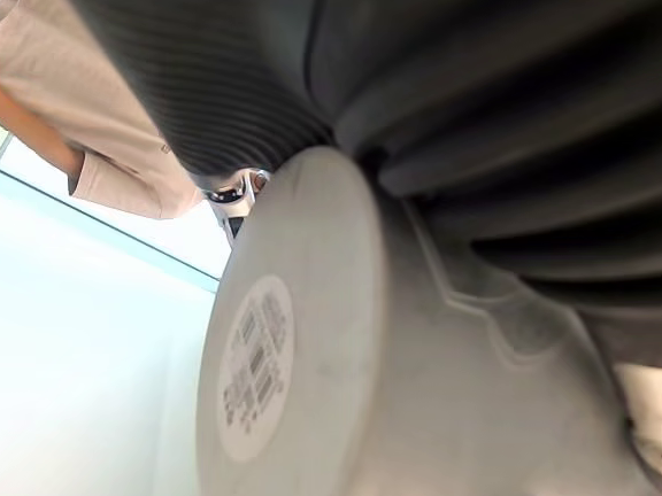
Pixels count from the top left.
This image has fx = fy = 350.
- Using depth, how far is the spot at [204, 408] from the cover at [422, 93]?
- 10.1 cm.
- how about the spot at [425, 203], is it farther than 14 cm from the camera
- Nope.
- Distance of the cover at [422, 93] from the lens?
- 5.5 cm.
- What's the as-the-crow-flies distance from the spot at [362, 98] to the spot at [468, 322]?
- 4.5 cm.
